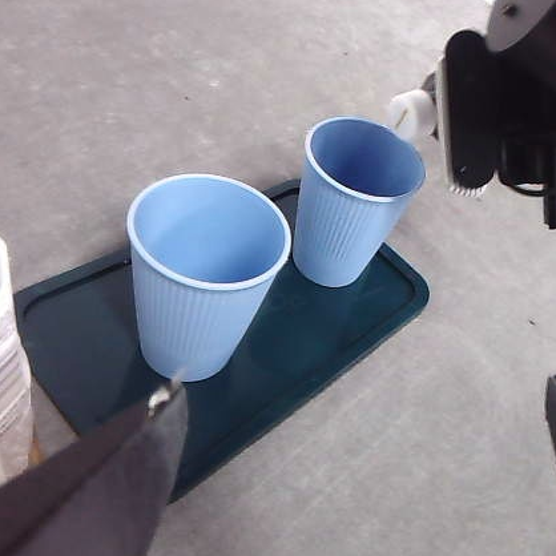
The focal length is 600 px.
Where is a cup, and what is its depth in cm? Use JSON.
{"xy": [208, 237], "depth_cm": 36.5}
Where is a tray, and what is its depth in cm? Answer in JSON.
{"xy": [311, 330], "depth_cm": 43.2}
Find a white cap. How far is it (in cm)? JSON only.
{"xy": [418, 112], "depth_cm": 36.6}
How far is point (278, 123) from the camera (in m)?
0.591
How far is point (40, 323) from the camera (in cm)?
37.0
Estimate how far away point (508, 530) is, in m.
0.380
